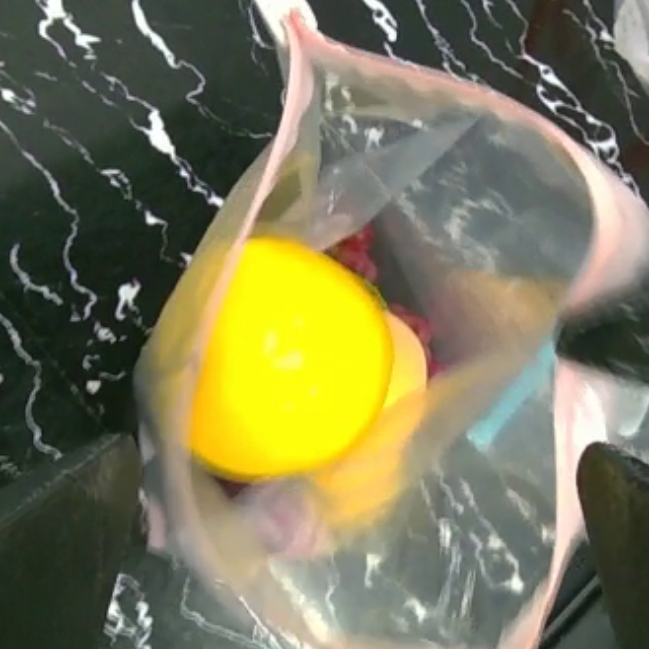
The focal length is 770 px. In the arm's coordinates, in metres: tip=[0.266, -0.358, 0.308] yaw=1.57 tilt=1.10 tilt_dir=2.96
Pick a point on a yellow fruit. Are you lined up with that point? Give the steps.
Yellow fruit: pixel (296, 358)
Spot straight below the gripper: (252, 477)
Error right in the picture ≈ 0.008 m
Error up in the picture ≈ 0.035 m
Picture right, in the arm's axes = (cos(yaw), sin(yaw)) = (cos(1.57), sin(1.57)) = (0.001, 1.000)
Picture up, in the arm's axes = (-sin(yaw), cos(yaw)) = (-1.000, 0.001)
Move = error right × picture right + error up × picture up = 0.008 × (0.001, 1.000) + 0.035 × (-1.000, 0.001) = (-0.035, 0.008) m
New position = tip + move = (0.266, -0.358) + (-0.035, 0.008) = (0.231, -0.350) m
Distance to move = √((-0.035)² + 0.008²) = 0.036 m
Lined up (within 0.02 m)? 0.036 ≥ 0.02, so no
